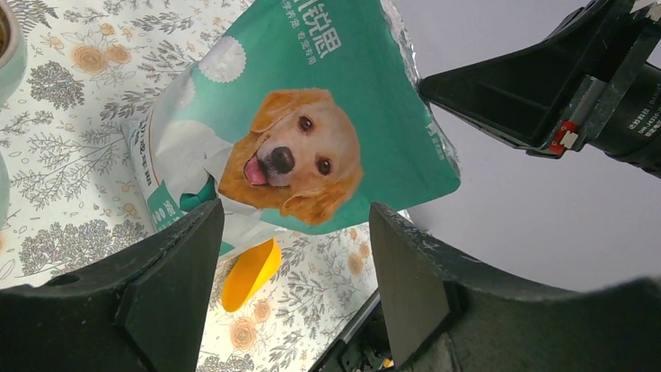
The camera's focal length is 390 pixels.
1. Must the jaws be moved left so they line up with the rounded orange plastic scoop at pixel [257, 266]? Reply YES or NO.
YES
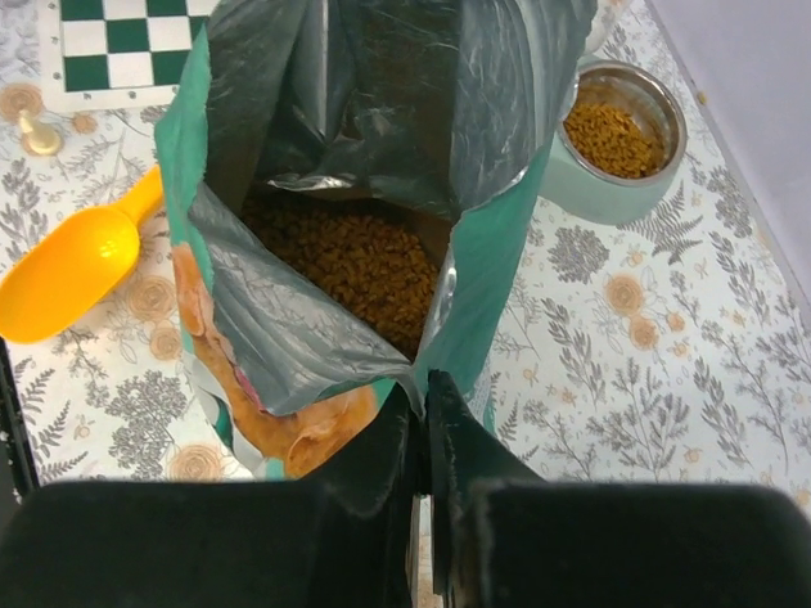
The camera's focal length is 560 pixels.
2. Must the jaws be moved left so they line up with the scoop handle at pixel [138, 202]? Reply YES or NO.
YES
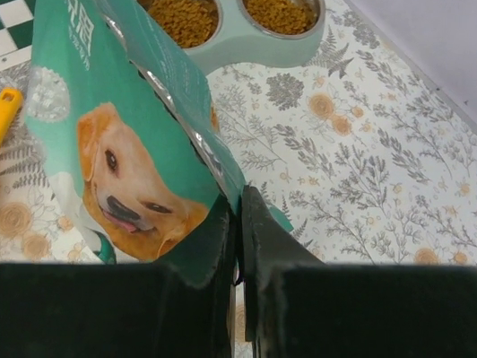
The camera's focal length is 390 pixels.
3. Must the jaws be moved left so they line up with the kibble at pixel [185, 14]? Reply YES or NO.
YES
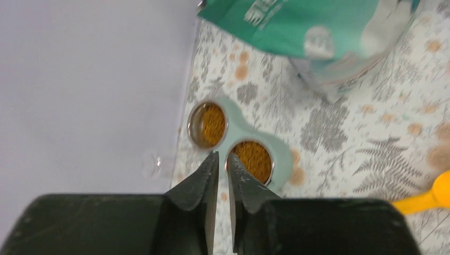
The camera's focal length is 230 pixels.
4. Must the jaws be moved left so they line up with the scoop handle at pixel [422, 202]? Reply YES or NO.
NO
